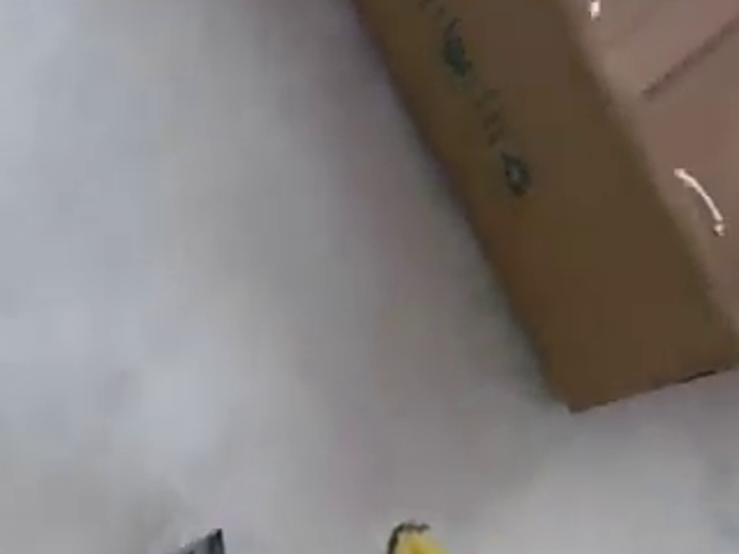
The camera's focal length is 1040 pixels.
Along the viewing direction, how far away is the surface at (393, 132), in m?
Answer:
0.197 metres, roughly.
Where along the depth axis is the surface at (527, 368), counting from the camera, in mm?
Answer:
It's roughly 191 millimetres from the lens.
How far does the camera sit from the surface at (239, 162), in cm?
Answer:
18.6 centimetres.
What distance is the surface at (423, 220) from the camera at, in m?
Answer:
The surface at (423, 220) sits about 0.193 metres away.
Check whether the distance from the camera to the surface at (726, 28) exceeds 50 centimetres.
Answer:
no
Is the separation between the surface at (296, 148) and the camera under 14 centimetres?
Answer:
no
